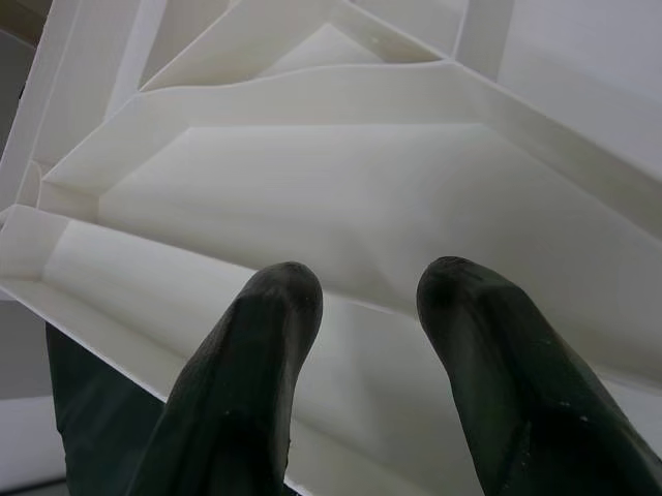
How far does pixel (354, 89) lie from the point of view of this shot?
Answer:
Depth: 0.149m.
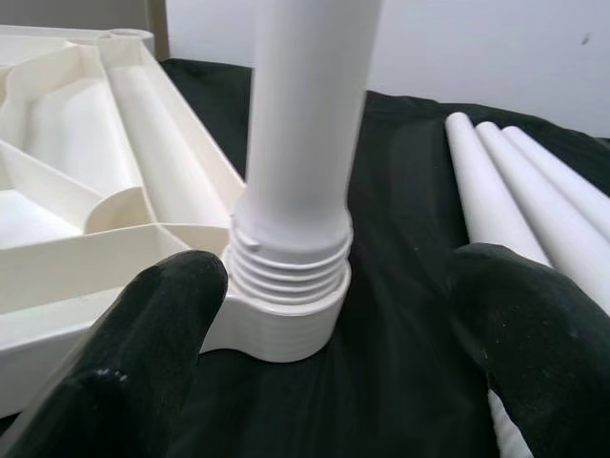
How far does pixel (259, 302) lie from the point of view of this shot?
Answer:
Depth: 0.147m.
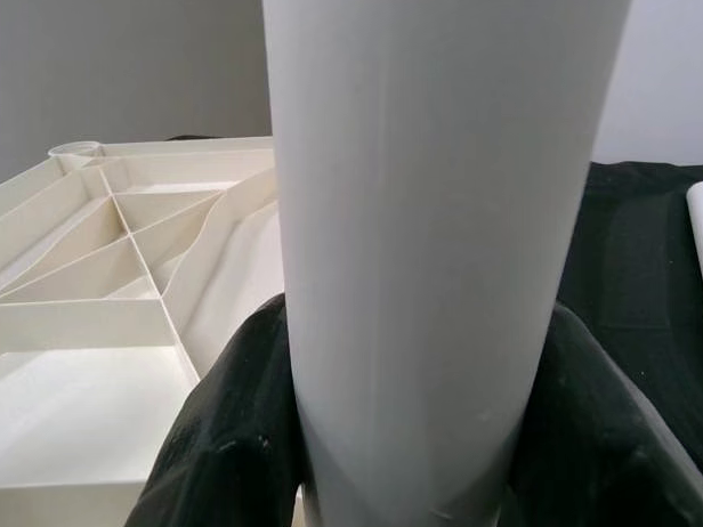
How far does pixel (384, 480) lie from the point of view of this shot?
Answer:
Depth: 0.061m.
